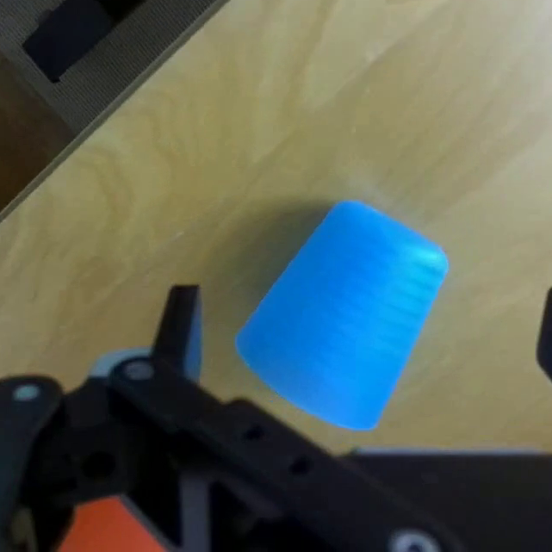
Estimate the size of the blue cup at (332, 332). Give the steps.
Actual size ~ 8.7 cm
Endpoints: (294, 403), (393, 219)
Size in pixels = sqrt((393 - 294)**2 + (403 - 219)**2) = 209 px
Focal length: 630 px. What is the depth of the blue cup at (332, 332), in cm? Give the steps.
Distance from the camera = focal length * actual size / size in pixels = 630 * 8.7 / 209 = 26.2 cm
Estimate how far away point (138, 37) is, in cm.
104.9
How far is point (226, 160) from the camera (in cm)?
31.5
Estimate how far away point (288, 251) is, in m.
0.324
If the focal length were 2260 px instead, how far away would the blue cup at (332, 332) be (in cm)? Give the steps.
Distance from the camera = focal length * actual size / size in pixels = 2260 * 8.7 / 209 = 94.1 cm
